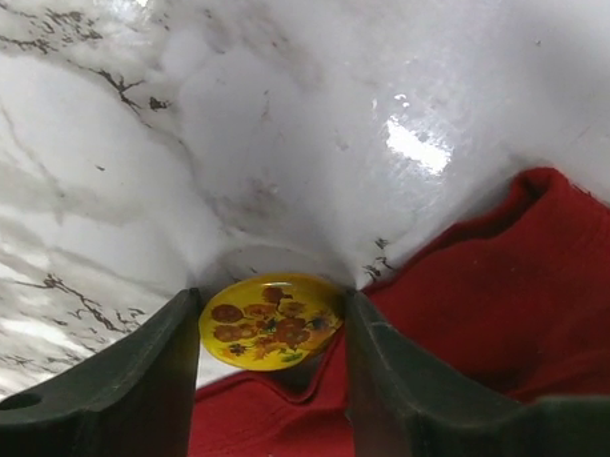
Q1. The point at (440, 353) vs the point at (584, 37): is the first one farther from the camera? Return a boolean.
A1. true

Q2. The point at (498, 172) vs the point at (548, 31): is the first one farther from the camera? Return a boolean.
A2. true

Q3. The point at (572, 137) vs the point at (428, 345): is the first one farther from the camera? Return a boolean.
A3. false

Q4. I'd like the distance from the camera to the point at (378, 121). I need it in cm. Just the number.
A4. 11.7

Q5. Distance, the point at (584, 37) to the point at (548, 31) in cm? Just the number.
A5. 0.8

